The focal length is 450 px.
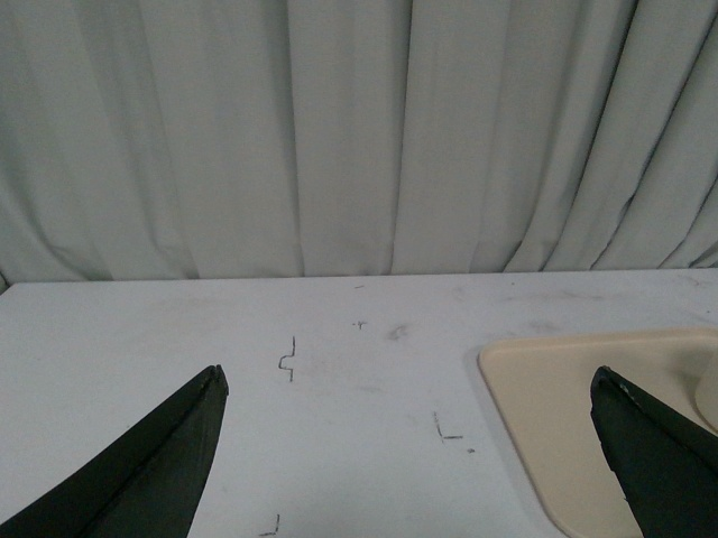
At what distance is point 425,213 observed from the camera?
1.826ft

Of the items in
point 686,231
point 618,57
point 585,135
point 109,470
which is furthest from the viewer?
point 686,231

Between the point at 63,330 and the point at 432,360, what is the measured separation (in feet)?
1.416

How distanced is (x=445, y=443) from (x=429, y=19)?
394 mm

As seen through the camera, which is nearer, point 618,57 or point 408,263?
point 618,57

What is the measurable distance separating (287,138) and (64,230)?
314 mm

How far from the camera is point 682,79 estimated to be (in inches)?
18.91

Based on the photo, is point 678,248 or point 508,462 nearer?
point 508,462

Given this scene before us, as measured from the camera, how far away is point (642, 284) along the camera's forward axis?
24.26 inches

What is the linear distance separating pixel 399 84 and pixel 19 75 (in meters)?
0.385

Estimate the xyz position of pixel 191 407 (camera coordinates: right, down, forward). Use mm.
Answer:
(-31, 24, 82)

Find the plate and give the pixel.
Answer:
(561,392)

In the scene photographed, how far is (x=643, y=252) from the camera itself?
2.040ft

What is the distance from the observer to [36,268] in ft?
1.961

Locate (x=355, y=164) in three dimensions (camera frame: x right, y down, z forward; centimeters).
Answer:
(-0.4, -12.7, 51.1)

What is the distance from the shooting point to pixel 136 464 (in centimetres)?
6.9

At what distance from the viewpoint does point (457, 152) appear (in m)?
0.509

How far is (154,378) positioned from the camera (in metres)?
0.457
